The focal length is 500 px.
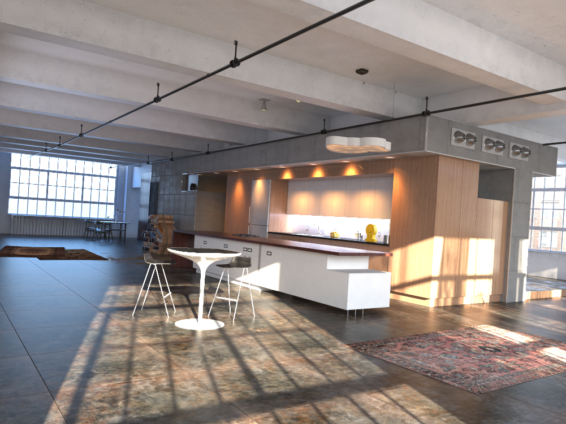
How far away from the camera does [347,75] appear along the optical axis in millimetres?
8723

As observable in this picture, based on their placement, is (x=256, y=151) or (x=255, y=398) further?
(x=256, y=151)

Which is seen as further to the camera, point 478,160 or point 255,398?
point 478,160

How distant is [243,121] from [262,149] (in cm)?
197

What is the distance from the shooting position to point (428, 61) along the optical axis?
614cm

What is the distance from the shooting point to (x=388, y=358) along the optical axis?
17.1 feet

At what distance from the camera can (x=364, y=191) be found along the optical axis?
11.1m

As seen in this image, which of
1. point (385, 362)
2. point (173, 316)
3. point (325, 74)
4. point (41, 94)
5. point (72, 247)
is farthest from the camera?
point (72, 247)

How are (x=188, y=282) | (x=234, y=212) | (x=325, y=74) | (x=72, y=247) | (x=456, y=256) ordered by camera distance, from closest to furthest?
(x=325, y=74) → (x=456, y=256) → (x=188, y=282) → (x=234, y=212) → (x=72, y=247)

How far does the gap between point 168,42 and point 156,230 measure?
1064cm

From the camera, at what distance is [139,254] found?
15.9 meters

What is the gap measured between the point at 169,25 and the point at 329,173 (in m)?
5.33

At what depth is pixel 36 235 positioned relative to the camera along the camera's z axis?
22.5m

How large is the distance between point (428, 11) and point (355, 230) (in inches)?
257

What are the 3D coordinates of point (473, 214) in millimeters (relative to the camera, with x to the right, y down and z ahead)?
(3612, 42, 9342)

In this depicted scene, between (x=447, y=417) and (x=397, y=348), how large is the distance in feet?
6.48

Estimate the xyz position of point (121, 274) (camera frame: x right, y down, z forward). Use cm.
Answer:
(-349, 135, 1097)

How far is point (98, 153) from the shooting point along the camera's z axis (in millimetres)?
19431

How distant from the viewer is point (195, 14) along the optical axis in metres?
6.54

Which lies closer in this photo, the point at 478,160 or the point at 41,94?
the point at 478,160

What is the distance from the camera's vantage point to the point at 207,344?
17.9 ft

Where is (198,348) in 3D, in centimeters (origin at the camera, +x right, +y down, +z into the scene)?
(-88, 143, 526)

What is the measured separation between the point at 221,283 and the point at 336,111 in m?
4.70
